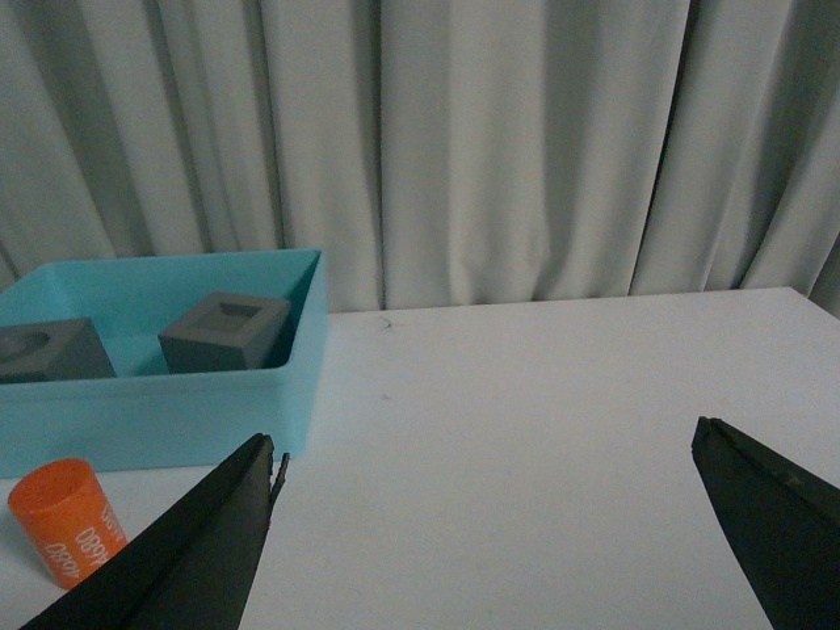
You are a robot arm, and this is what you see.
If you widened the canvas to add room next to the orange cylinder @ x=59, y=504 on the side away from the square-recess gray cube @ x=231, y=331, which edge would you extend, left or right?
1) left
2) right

1

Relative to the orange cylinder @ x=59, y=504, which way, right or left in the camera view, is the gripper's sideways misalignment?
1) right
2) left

1

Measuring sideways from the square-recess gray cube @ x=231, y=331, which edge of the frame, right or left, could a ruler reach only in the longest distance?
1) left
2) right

2

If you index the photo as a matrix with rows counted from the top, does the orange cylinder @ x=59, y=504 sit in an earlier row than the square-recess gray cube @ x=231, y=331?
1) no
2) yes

1

